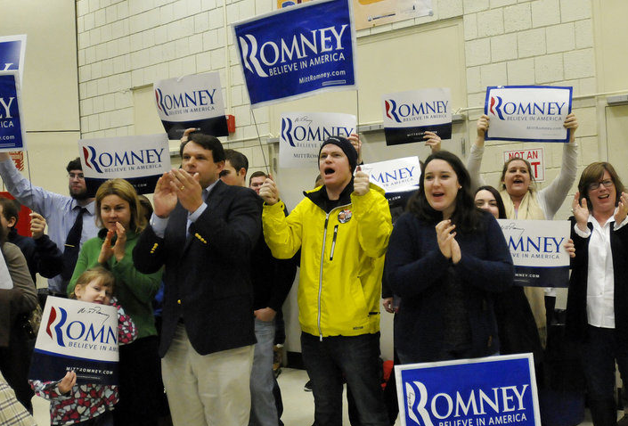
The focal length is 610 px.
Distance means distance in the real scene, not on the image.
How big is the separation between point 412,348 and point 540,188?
271cm

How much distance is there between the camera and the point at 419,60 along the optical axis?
5236mm

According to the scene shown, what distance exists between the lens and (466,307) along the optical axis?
8.13 ft

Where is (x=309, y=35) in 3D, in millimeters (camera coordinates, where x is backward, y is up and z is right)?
(-3337, 976, -24)

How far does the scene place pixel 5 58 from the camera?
4.04 metres

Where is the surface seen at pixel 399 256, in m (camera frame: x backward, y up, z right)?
(-2.54, -0.18, 0.36)

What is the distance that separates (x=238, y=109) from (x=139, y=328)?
3883 millimetres

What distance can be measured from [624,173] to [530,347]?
215 cm

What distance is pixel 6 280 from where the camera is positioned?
2.82m

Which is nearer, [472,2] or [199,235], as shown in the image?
[199,235]

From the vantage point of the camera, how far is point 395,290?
2.51 m

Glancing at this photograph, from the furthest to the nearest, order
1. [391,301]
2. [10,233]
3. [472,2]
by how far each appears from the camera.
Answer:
[472,2], [10,233], [391,301]

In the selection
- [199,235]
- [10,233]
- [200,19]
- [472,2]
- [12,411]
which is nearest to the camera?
[12,411]

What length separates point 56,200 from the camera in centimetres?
419

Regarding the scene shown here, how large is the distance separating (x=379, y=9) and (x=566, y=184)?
8.19ft

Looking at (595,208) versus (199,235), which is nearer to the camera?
(199,235)

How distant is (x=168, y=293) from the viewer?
267 centimetres

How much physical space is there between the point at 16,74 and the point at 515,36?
3.61 meters

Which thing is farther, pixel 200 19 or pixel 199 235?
pixel 200 19

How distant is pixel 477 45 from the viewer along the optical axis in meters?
4.95

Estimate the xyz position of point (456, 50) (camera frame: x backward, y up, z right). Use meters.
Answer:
(-5.07, 1.36, 1.20)

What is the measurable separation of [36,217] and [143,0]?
176 inches

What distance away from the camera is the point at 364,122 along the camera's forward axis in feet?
18.2
